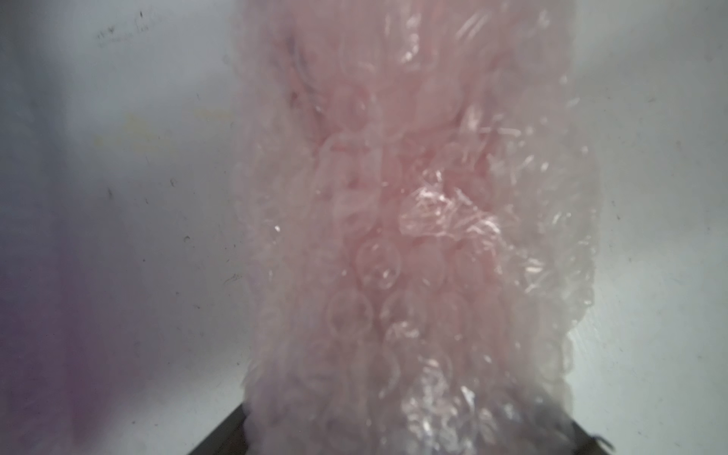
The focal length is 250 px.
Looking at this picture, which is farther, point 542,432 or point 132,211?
point 132,211

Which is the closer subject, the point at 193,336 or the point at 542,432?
the point at 542,432

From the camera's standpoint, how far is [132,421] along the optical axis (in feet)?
0.452

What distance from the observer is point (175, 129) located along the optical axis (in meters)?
0.131

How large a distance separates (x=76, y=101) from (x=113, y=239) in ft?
0.223

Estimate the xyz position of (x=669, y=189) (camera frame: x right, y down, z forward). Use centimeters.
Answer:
(15.7, -2.3, 13.5)

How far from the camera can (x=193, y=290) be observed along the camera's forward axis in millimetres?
136

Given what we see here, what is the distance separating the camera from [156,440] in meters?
0.138

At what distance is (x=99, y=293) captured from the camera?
135mm

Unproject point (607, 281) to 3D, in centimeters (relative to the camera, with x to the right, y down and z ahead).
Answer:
(12.9, 2.4, 13.9)

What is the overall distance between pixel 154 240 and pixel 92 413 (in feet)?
0.311

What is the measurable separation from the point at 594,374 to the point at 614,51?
0.164 metres

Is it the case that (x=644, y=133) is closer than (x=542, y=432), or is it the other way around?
(x=542, y=432)

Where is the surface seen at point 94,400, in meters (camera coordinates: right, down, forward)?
(-0.151, 0.084, 0.137)

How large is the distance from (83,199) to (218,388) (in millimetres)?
116

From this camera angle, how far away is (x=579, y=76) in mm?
134

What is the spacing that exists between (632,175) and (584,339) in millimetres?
87

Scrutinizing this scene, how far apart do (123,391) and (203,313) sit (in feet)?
0.194

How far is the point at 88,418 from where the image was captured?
13.7 cm

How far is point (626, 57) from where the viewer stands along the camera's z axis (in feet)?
0.442

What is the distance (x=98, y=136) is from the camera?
0.131 meters
